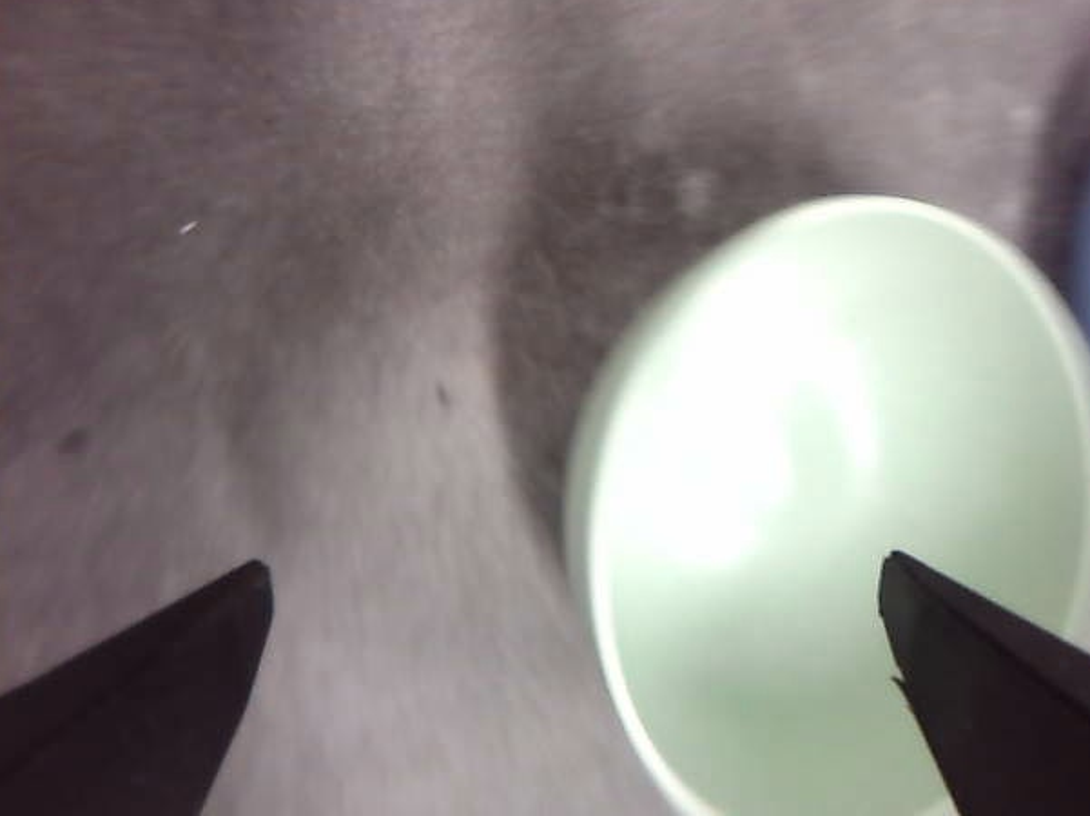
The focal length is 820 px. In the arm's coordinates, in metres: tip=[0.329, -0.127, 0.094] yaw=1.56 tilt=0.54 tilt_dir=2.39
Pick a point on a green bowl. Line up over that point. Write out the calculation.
Green bowl: at (838, 510)
Spot straight below the gripper: (465, 519)
Error right in the picture ≈ 0.098 m
Error up in the picture ≈ -0.002 m
Picture right, in the arm's axes = (cos(yaw), sin(yaw)) = (cos(1.56), sin(1.56)) = (0.011, 1.000)
Picture up, in the arm's axes = (-sin(yaw), cos(yaw)) = (-1.000, 0.011)
Move = error right · picture right + error up · picture up = 0.098 · (0.011, 1.000) + (-0.002) · (-1.000, 0.011) = (0.003, 0.098) m
Target = tip + move = (0.329, -0.127) + (0.003, 0.098) = (0.332, -0.029) m
Distance to move = √(0.003² + 0.098²) = 0.098 m
Already lined up (within 0.02 m)? 0.098 ≥ 0.02, so no
